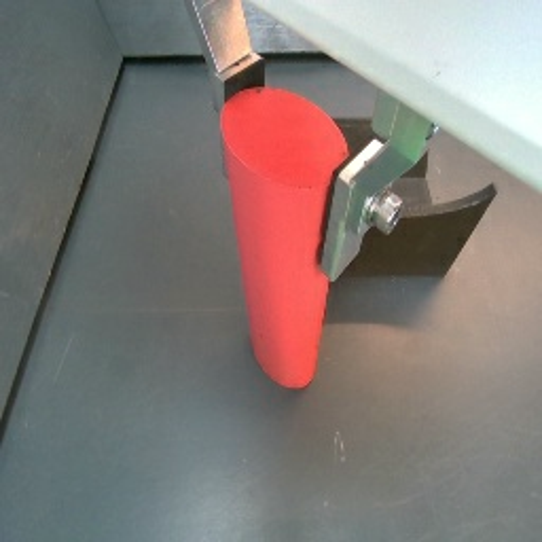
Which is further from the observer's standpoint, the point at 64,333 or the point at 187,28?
the point at 187,28

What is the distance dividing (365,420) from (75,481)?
19.6cm

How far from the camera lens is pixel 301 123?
0.140 meters

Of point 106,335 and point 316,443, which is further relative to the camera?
point 106,335

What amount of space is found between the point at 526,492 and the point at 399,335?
10.3cm

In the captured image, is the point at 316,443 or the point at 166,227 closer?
the point at 316,443

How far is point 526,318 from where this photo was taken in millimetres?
256

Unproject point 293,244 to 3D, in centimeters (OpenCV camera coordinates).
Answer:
(1.2, -0.9, 14.2)

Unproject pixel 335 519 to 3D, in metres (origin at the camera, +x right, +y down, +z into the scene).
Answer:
(0.044, 0.115, 0.204)

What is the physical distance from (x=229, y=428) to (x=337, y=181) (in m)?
0.160

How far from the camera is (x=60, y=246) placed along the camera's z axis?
28.7 cm

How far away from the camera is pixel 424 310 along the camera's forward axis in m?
0.261

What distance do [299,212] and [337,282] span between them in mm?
152

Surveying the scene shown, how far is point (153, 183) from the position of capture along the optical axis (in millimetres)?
321

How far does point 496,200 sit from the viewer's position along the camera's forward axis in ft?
1.001

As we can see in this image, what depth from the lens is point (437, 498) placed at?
208mm

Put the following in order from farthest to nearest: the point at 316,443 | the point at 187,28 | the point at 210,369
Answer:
the point at 187,28, the point at 210,369, the point at 316,443

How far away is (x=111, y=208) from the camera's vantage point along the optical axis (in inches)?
12.17

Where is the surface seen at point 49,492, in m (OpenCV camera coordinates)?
(-0.139, 0.106, 0.213)

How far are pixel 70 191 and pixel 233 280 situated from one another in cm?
16.9

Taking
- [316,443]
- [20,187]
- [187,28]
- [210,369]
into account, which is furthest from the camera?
[187,28]

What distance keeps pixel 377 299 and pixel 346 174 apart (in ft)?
0.558

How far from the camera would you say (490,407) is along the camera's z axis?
9.04 inches
